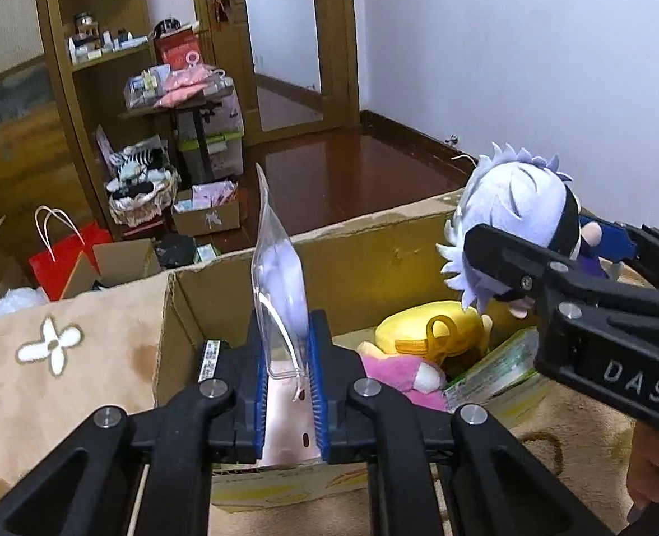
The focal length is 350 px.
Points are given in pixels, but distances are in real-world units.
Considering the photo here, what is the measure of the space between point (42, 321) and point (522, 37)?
1.55 meters

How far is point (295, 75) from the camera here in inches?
69.37

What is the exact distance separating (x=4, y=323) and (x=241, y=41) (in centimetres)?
170.7

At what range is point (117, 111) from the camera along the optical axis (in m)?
1.07

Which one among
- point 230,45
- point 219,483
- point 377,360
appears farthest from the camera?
point 230,45

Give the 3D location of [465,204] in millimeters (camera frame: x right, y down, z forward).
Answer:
(61, -27, 144)

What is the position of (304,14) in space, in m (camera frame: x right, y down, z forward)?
(-0.101, -1.394, 1.540)

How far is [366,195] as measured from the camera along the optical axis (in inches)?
56.62

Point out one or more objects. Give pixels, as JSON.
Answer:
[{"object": "upright clear plastic pouch", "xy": [278, 291]}]

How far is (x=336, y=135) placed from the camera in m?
1.99

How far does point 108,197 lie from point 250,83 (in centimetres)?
101.7

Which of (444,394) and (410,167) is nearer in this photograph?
(444,394)

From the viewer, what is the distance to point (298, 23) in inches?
61.57

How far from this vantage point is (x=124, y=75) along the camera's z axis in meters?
1.00

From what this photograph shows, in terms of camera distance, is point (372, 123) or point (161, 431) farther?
point (372, 123)

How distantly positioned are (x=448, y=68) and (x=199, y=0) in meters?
1.24

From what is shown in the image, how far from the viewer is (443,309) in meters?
0.26

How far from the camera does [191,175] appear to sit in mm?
1309
